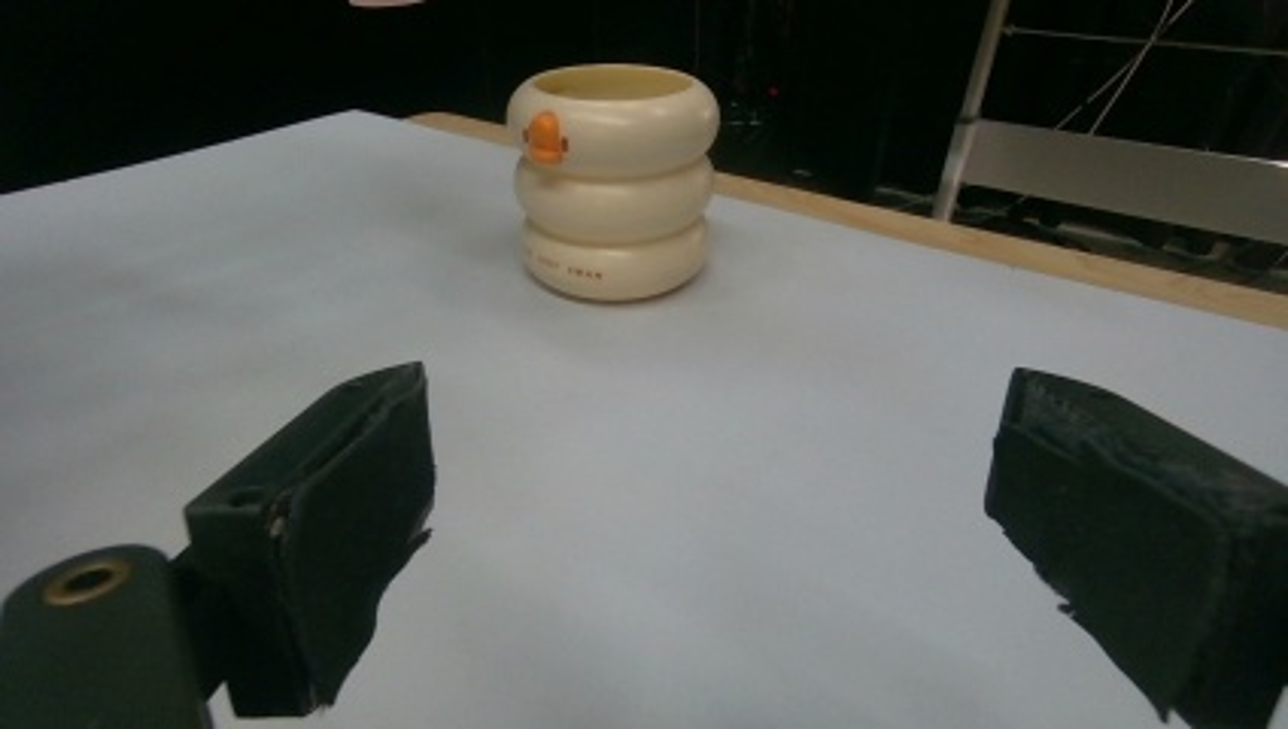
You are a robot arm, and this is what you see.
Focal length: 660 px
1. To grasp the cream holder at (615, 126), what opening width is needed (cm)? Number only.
10
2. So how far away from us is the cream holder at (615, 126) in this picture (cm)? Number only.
29
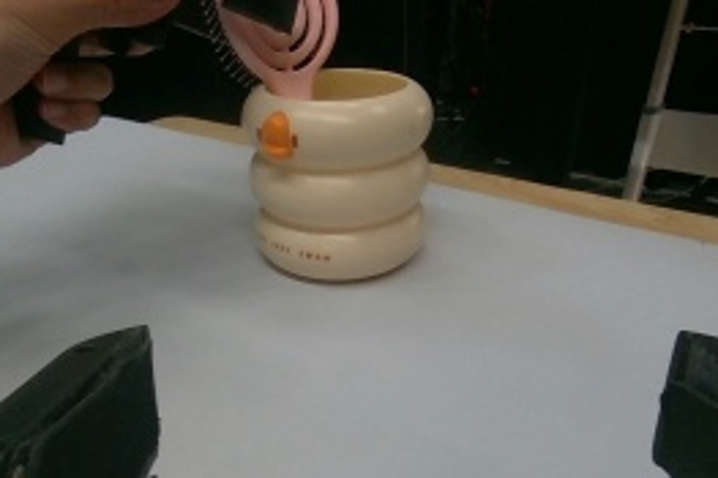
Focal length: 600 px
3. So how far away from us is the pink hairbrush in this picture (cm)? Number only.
31
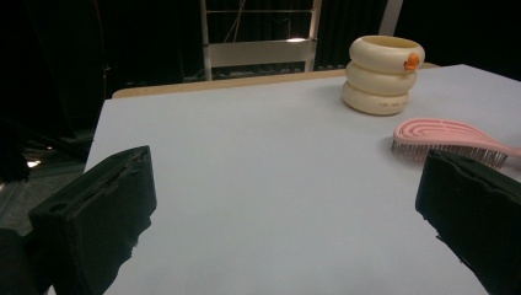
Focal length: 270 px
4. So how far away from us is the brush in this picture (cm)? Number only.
30
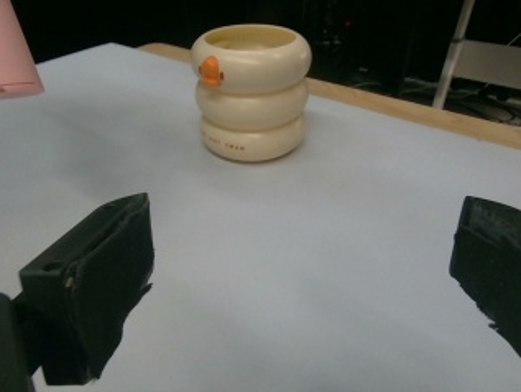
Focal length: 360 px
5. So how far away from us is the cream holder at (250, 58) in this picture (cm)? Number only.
27
